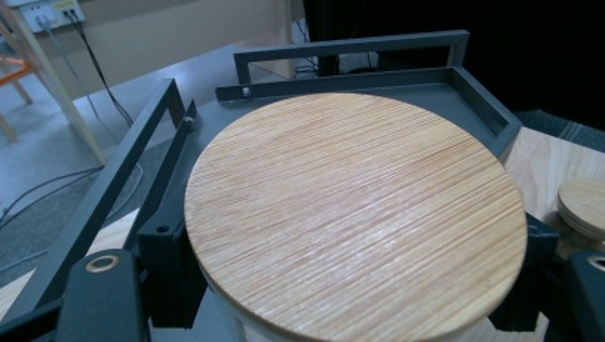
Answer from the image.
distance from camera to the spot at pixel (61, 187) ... 130cm
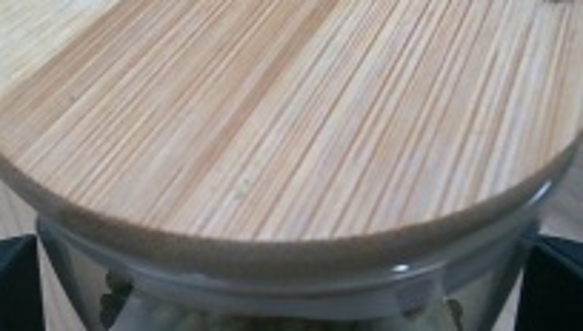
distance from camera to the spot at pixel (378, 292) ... 6cm
